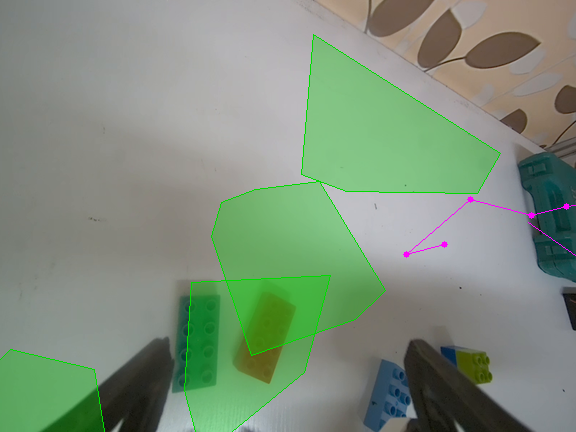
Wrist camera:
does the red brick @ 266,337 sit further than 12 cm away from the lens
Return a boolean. true
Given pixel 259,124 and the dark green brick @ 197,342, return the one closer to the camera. the dark green brick @ 197,342
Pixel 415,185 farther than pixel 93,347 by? 19.9 cm
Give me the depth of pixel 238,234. 24.2 cm
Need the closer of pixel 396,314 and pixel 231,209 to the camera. pixel 231,209
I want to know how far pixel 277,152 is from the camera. 28.5 cm
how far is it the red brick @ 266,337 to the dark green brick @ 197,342 5.7 cm
